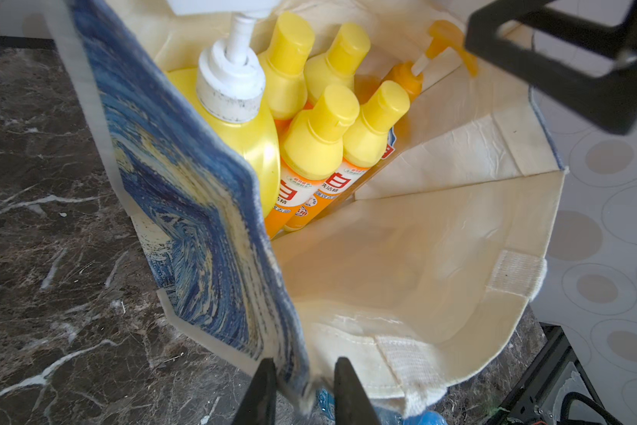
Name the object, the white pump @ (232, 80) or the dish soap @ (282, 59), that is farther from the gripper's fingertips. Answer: dish soap
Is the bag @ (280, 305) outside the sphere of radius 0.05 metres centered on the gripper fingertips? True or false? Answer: False
